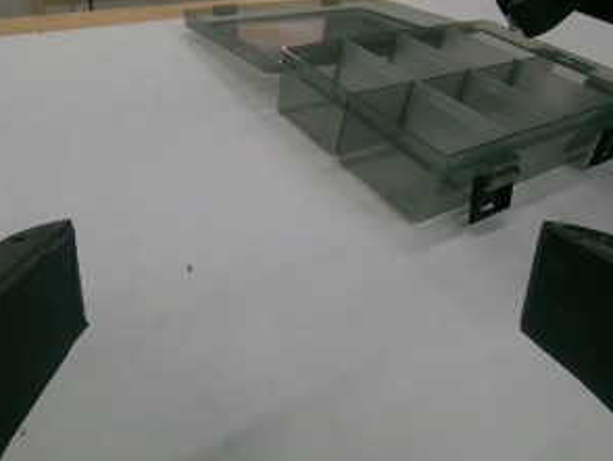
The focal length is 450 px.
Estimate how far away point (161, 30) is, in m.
0.381
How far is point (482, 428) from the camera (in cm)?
15.1
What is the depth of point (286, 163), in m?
0.253
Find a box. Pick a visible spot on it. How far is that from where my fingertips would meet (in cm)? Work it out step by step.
Where the fingertips would meet: pixel (294, 237), depth ≈ 11.2 cm
Box: pixel (438, 188), depth ≈ 20.6 cm
Forward = object depth − fingertip depth = 20.6 − 11.2 = 9.4 cm
Right of the fingertips ≈ 7.5 cm
Down from the fingertips ≈ -2.1 cm
Straight-line distance = √(forward² + right² + down²) = √(9.4² + 7.5² + (-2.1)²) = 12.2 cm
